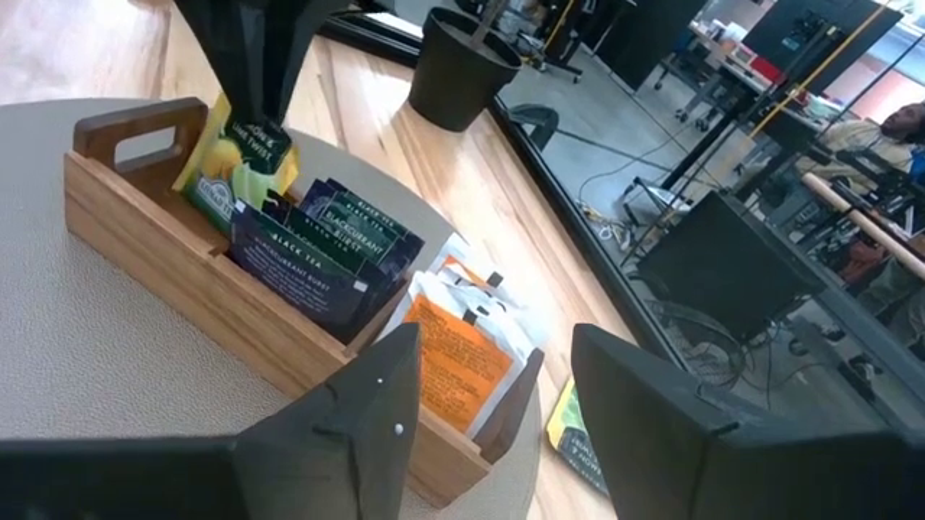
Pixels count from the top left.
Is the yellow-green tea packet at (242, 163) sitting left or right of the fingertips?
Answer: Left
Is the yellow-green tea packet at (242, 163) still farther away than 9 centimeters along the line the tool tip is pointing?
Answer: Yes
